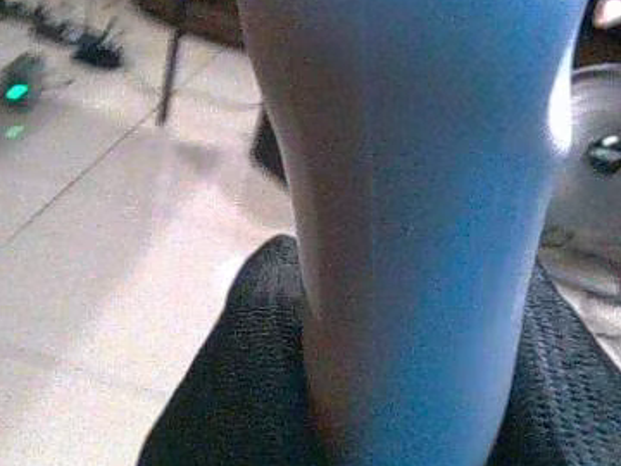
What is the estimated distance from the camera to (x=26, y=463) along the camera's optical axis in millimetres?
892

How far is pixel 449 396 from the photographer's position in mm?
59

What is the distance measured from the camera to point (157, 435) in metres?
0.066

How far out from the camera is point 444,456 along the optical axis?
61 millimetres

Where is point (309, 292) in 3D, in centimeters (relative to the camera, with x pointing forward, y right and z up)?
(6.1, 0.0, -0.5)

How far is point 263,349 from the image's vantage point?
68 mm

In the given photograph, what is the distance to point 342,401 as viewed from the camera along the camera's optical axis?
0.063 metres

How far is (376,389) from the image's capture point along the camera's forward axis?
6.1 cm

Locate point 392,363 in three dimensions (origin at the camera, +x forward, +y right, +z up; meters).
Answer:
(0.059, 0.007, -0.011)

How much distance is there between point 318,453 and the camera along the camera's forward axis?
6.6 cm

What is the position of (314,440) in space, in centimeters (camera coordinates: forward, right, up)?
(6.6, 0.0, -1.9)

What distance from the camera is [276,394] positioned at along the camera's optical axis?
0.065 m
